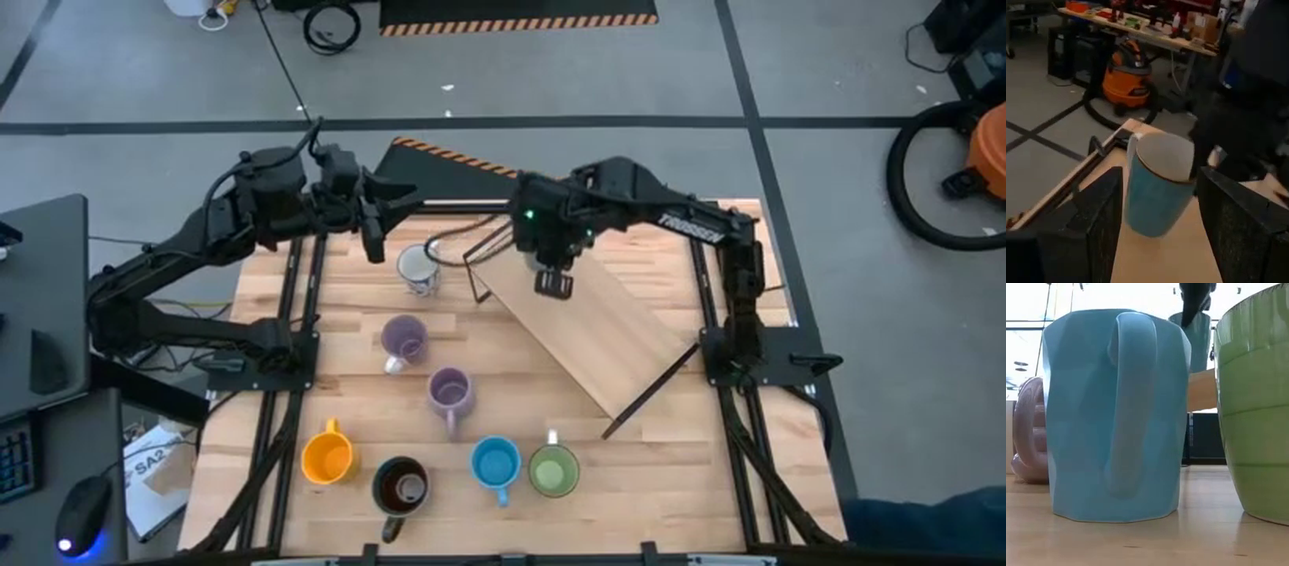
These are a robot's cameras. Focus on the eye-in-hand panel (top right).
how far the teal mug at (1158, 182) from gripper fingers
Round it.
Approx. 20 cm.
